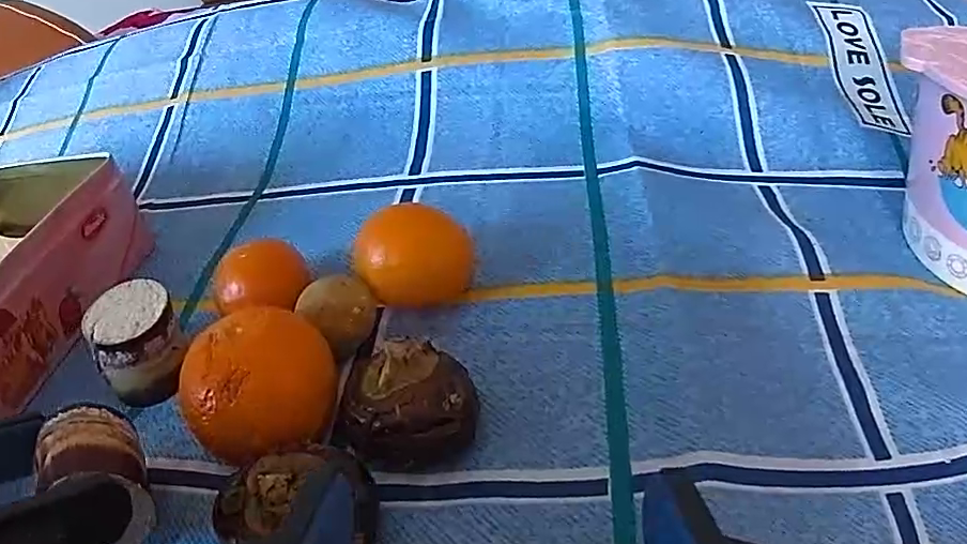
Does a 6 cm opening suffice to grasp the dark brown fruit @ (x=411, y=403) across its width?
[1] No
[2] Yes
2
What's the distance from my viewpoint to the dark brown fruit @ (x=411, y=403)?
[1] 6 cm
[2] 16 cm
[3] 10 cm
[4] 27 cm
2
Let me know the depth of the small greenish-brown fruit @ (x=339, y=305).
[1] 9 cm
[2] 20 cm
2
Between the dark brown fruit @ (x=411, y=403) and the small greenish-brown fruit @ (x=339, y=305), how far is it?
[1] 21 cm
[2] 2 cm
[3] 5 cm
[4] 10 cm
3
